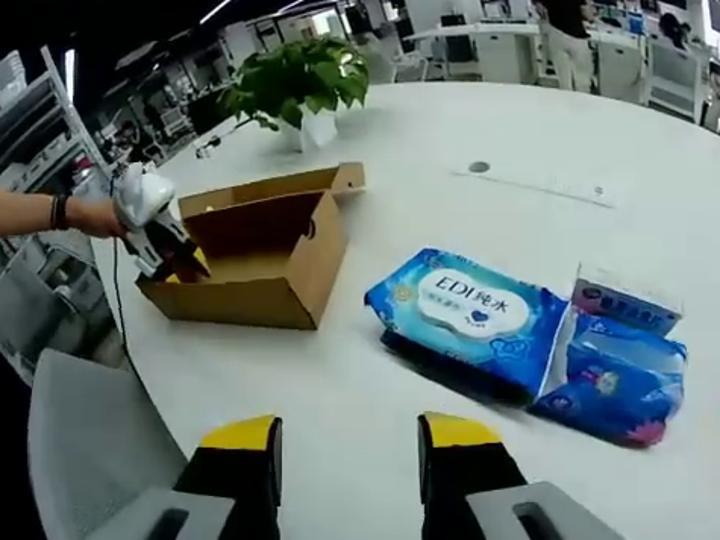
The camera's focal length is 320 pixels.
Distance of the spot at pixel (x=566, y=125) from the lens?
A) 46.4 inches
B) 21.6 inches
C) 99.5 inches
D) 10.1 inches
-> B) 21.6 inches
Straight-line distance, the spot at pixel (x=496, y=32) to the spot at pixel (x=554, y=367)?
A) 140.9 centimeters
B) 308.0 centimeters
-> B) 308.0 centimeters
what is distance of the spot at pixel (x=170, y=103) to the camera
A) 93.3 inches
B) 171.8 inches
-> B) 171.8 inches
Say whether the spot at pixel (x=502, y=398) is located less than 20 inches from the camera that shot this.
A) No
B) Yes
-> B) Yes
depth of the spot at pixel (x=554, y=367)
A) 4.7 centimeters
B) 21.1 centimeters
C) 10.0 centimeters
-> B) 21.1 centimeters
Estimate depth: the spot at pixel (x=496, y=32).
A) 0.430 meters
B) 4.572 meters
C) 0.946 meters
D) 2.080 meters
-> D) 2.080 meters
